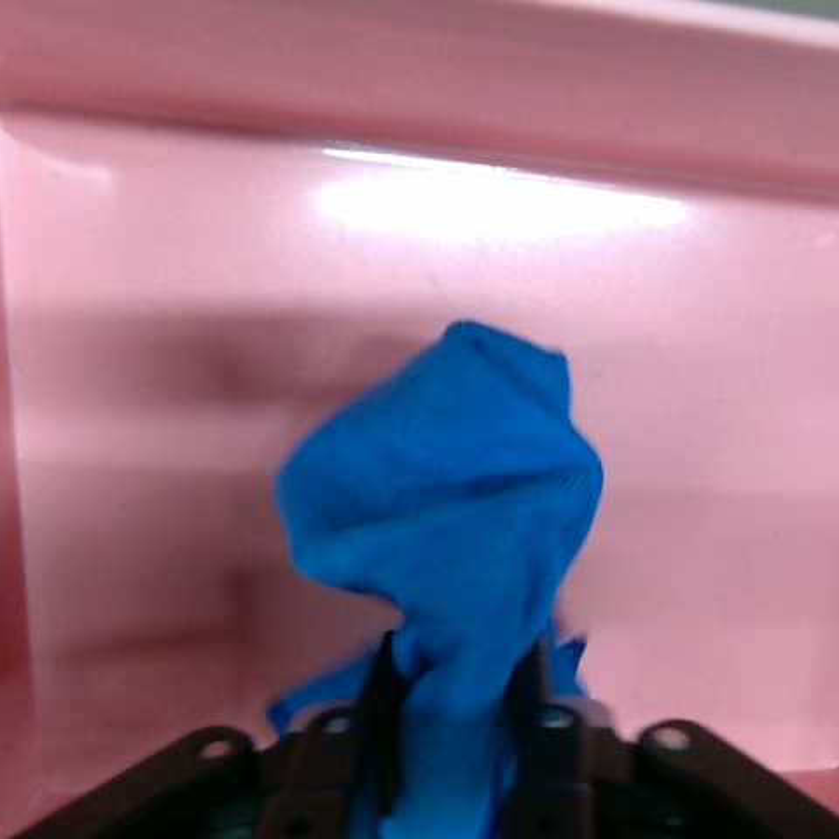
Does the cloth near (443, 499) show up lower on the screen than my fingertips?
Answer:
No.
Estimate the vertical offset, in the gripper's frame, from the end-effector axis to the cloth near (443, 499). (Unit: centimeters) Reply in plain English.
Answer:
Should be 4.3 centimeters up.
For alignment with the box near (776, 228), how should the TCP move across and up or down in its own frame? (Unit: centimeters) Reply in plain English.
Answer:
Move the gripper 9.2 centimeters to the right and 11.3 centimeters up.
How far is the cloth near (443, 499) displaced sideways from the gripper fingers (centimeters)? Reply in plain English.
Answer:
Should be 0.4 centimeters to the left.
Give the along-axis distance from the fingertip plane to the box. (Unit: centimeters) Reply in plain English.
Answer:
Roughly 5.1 centimeters ahead of the tips.
